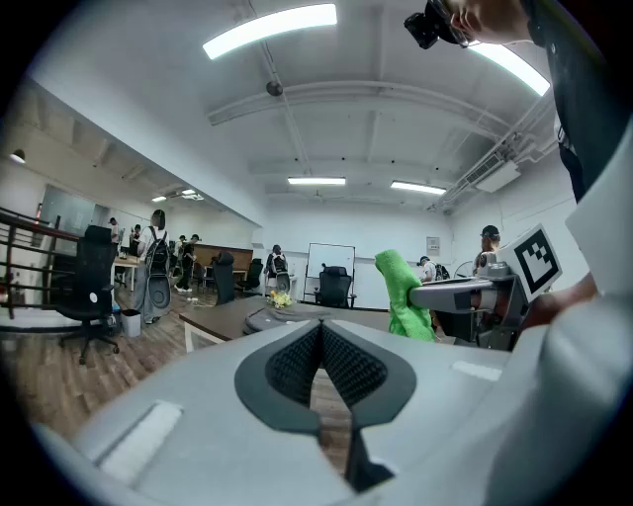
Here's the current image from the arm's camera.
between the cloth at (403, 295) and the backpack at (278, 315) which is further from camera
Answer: the backpack
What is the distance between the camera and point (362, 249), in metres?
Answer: 3.88 m
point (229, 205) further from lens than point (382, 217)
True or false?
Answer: false
